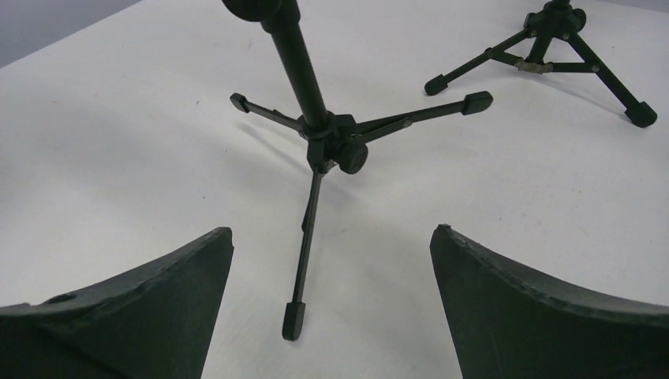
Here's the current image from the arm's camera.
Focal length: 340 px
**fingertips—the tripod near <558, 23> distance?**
11.8 inches

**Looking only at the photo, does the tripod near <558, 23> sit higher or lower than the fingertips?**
higher

